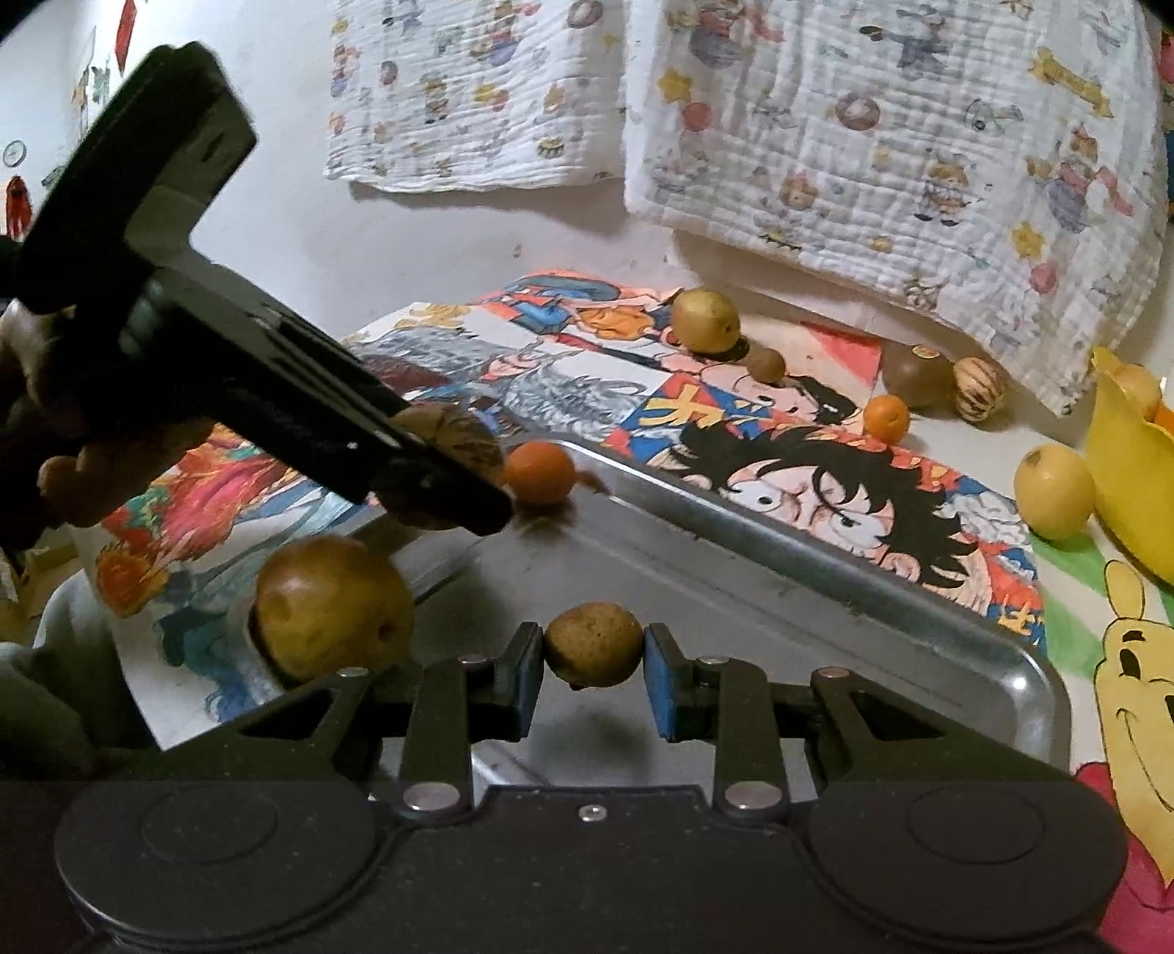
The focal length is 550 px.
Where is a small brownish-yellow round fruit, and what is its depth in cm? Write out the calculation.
Position in the image: (595, 646)
Edges: (593, 601), (593, 687)
Span in pixels = 687 - 601 = 86 px
Real span ≈ 2.2 cm
Depth = focal length × real span / span in pixels = 550 × 2.2 / 86 = 14.1 cm
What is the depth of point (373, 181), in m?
0.618
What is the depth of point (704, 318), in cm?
39.7
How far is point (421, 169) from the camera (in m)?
0.573
